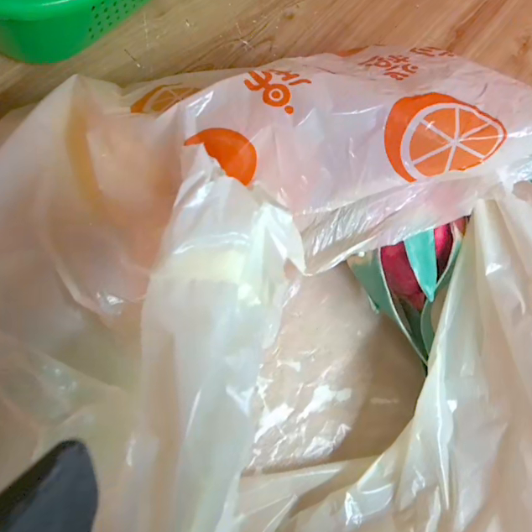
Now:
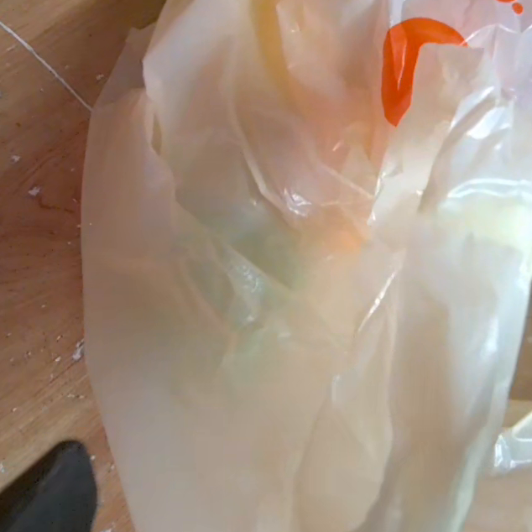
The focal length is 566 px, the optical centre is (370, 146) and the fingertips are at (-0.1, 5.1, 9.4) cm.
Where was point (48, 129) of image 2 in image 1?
out of view
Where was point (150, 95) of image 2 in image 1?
out of view
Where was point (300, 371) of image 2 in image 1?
[103, 447]
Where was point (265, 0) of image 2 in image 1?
[77, 133]
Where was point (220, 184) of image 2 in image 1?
[32, 298]
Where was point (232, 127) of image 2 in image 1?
[43, 247]
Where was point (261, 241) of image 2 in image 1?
[77, 345]
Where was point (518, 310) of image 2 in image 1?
[237, 327]
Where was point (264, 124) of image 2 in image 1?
[77, 239]
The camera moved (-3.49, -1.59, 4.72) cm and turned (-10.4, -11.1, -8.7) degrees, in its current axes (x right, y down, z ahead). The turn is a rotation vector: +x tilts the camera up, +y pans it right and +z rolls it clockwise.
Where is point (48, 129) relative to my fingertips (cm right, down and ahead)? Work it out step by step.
Same point in image 1: out of view, so can't triangulate
Estimated depth ≈ 28.6 cm
Right of the camera = (x - centre x) · depth / focal length = (48 - 370) · 28.6 / 566 = -16.3 cm
Down from the camera = (y - centre y) · depth / focal length = (129 - 146) · 28.6 / 566 = -0.9 cm
From the fingertips = (right, down, depth) - fingertips = (-16.3, -0.9, 28.6) - (-0.1, 5.1, 9.4) = (-16.2, -6.0, 19.2) cm
Between the fingers? no
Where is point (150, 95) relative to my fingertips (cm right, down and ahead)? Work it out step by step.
Same point in image 1: out of view, so can't triangulate
Estimated depth ≈ 20.0 cm
Right of the camera = (x - centre x) · depth / focal length = (150 - 370) · 20.0 / 566 = -7.8 cm
Down from the camera = (y - centre y) · depth / focal length = (95 - 146) · 20.0 / 566 = -1.8 cm
From the fingertips = (right, down, depth) - fingertips = (-7.8, -1.8, 20.0) - (-0.1, 5.1, 9.4) = (-7.7, -6.9, 10.6) cm
Between the fingers? no
